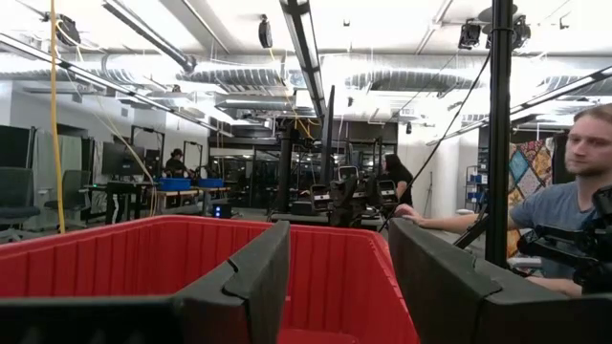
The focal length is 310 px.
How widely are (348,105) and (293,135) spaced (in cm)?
425.9

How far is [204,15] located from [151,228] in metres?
3.801

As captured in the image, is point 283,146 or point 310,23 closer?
point 283,146

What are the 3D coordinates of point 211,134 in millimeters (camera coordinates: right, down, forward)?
(-1947, -825, 6231)

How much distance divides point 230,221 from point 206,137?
19.379ft

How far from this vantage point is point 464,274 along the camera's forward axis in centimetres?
6.5

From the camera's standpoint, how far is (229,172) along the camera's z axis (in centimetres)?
622.4

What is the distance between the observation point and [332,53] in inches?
168.98

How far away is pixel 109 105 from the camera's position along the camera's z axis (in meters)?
5.338

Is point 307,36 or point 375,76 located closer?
point 307,36

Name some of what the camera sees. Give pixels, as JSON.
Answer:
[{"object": "person", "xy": [564, 206]}]

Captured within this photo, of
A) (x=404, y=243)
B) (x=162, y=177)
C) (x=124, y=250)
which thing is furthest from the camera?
(x=162, y=177)

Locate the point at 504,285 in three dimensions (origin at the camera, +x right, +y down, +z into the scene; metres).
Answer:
(0.038, 0.022, 0.060)

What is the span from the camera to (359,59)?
4242 millimetres

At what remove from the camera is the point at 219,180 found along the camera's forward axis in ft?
19.858

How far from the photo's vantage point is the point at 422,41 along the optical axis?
3921 mm

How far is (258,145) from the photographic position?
242.89 inches

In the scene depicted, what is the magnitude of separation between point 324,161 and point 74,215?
5.302m
